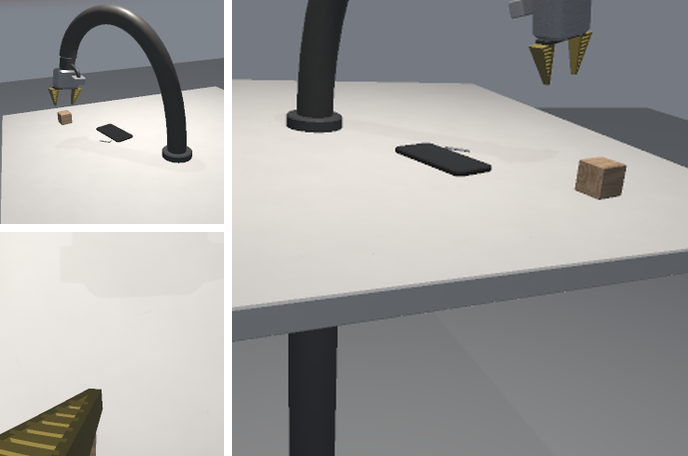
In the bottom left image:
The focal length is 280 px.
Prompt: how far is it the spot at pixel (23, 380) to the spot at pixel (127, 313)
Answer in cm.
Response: 10.5cm

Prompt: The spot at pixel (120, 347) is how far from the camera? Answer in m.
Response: 0.219m

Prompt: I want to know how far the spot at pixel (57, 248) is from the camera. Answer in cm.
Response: 19.1cm

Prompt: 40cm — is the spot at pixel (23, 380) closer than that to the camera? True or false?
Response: true

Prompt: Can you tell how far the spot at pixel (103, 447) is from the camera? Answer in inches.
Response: 10.1in

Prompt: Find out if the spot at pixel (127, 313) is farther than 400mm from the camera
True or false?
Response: false

